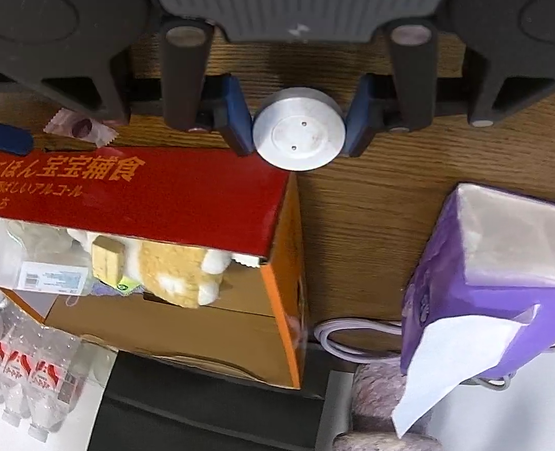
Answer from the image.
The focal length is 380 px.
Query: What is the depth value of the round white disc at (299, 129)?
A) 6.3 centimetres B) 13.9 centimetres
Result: B
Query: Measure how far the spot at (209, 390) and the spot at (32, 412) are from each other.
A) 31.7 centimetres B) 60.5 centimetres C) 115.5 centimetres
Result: A
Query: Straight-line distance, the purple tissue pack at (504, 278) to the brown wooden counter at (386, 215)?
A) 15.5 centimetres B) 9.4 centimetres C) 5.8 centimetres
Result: B
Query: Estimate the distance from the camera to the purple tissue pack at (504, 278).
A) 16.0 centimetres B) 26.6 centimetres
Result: A
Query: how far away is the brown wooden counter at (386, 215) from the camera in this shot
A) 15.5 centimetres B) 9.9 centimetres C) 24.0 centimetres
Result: C
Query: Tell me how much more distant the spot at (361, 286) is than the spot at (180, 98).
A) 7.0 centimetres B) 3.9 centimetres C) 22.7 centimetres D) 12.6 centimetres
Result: C
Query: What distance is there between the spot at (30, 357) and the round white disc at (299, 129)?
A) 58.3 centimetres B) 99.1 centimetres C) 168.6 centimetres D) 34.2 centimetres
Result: A
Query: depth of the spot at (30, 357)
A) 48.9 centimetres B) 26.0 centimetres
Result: A
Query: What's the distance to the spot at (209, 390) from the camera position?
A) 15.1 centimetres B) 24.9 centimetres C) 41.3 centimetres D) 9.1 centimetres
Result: C
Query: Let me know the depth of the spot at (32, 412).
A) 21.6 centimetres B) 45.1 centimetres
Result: B
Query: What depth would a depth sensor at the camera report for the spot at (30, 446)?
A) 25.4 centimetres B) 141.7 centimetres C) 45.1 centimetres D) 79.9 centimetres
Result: C
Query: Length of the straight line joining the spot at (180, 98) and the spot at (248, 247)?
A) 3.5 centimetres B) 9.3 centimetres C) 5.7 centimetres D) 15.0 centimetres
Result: B
